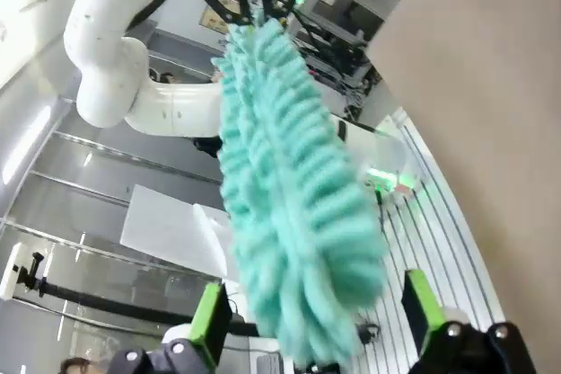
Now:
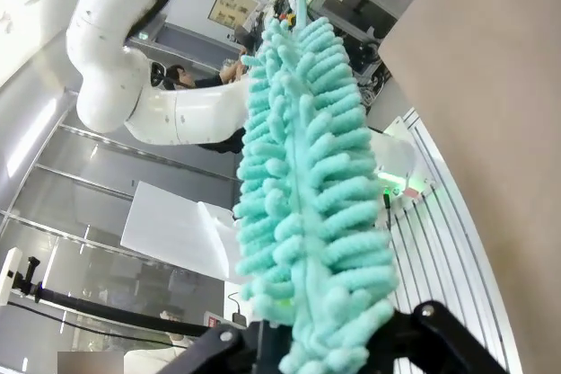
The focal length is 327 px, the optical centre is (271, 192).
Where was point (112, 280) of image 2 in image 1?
[109, 287]
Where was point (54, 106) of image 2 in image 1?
[48, 113]
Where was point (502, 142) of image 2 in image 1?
[486, 135]
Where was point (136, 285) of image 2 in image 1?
[133, 292]
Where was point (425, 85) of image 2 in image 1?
[412, 84]
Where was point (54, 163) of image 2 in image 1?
[49, 169]
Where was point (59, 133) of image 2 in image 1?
[54, 140]
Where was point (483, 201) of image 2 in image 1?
[470, 192]
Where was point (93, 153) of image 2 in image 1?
[88, 160]
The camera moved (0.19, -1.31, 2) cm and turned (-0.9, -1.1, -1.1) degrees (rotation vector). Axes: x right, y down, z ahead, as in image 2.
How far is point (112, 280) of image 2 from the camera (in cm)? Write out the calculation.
In image 1: (109, 287)
Lens distortion: too large to triangulate
Estimated depth ≈ 219.6 cm
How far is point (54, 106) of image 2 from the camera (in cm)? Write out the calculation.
In image 1: (48, 113)
Lens distortion: too large to triangulate
Estimated depth ≈ 257.7 cm
